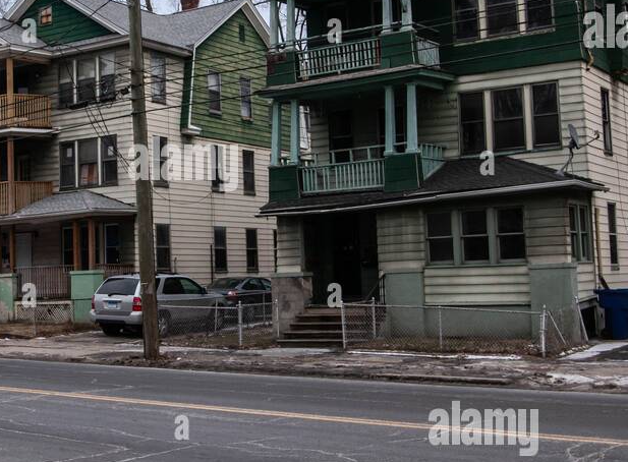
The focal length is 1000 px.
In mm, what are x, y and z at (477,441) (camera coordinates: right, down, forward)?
(1718, 2233, 10981)

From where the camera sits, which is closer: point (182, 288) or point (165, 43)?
point (182, 288)

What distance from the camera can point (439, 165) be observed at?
25.8 m

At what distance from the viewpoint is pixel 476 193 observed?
2384cm

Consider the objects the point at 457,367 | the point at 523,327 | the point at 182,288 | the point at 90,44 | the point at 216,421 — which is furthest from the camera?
the point at 90,44

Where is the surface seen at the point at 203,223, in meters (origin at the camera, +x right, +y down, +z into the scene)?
(-3.98, -0.27, 35.63)

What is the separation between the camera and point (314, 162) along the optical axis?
2813 cm

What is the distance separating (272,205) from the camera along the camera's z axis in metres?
27.0

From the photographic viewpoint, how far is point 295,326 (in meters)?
25.0

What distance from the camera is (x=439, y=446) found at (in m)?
10.7

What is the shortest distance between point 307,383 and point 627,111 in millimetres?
15001

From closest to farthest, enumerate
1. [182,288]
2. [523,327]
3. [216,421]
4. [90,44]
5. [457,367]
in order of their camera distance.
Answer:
1. [216,421]
2. [457,367]
3. [523,327]
4. [182,288]
5. [90,44]

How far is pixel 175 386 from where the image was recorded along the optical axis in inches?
650

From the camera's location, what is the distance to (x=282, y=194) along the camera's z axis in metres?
27.0

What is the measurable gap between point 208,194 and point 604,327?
52.9 ft

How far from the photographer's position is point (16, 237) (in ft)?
119

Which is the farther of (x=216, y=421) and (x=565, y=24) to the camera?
(x=565, y=24)

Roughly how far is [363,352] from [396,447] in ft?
38.3

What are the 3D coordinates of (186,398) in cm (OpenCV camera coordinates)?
(-189, 249, 1474)

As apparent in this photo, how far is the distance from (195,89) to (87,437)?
84.0 feet

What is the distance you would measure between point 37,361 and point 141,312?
3.77 meters

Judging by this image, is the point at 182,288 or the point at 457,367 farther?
the point at 182,288

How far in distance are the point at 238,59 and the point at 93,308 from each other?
14.0m
